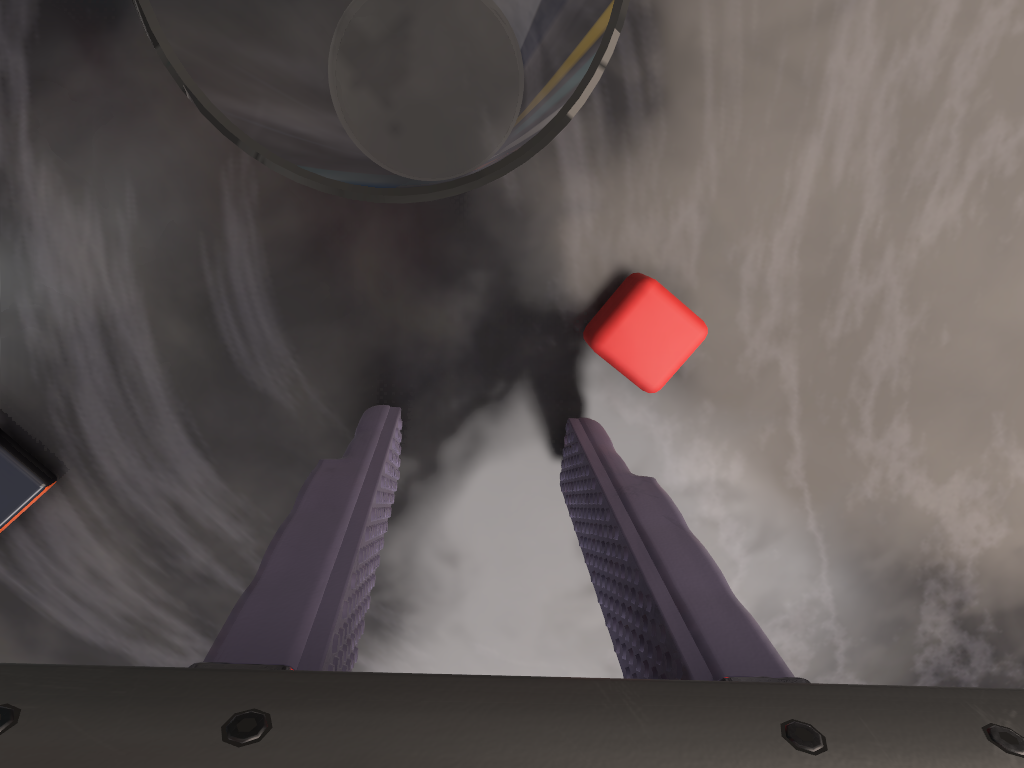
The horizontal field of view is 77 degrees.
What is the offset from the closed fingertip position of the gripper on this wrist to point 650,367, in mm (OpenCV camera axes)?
(51, -25, -12)

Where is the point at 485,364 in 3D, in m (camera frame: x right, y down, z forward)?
(-0.009, -0.006, 0.211)

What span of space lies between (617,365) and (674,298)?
0.085 ft

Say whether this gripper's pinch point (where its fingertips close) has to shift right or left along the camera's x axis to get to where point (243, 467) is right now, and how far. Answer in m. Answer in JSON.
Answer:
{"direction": "left", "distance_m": 0.080}

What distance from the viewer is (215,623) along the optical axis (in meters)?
0.230

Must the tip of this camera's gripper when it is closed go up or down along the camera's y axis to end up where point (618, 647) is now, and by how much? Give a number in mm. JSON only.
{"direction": "down", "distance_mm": 33}

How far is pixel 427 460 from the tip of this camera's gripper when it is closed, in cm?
2.3

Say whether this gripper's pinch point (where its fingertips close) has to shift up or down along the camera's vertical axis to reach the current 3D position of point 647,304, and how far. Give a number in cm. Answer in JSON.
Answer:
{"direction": "up", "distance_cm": 4.4}

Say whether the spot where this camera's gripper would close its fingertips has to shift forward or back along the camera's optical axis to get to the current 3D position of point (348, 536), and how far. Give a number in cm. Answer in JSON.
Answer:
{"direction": "back", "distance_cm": 8.4}

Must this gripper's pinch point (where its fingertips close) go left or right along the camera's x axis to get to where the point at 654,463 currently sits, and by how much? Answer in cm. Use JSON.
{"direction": "right", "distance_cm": 5.9}

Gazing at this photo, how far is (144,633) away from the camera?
0.229 metres

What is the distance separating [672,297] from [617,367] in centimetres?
2.6

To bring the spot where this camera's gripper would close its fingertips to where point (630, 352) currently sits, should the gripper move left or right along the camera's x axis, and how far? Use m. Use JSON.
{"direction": "right", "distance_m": 0.045}

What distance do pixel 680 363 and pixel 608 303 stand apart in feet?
0.095

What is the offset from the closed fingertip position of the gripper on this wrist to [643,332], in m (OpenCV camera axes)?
(0.049, -0.036, -0.016)

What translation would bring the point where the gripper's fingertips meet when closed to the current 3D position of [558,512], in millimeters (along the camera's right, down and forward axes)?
(26, 25, 21)

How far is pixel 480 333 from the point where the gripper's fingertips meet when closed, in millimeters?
37

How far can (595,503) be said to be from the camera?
15.9cm

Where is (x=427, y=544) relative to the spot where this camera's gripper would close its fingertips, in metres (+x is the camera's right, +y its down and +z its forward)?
(-0.020, 0.037, 0.021)

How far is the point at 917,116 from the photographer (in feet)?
0.655
